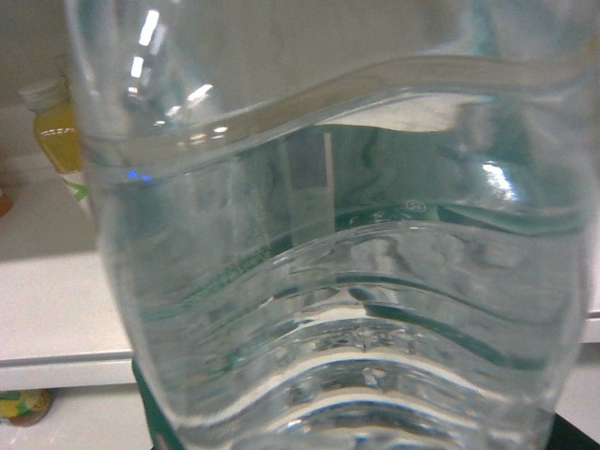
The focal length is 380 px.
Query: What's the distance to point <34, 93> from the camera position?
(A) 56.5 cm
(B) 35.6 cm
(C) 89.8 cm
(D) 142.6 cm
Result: B
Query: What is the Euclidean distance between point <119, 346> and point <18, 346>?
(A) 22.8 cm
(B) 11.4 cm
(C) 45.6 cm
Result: B
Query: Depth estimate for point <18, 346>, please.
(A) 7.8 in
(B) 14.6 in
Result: B
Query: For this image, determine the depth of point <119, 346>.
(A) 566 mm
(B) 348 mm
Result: B
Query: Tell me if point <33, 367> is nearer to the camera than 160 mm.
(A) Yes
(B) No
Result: B
